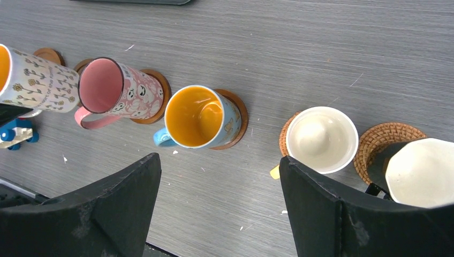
**Question:** Sideways, where's the black mug @ x=423, y=171 compared to the fingertips, in centimeters? Positive means left.
**Answer:** -22.8

**Question:** What's the along-axis gap between the gripper tips and the black mug @ x=423, y=171, in centimeters?
**Answer:** 4.8

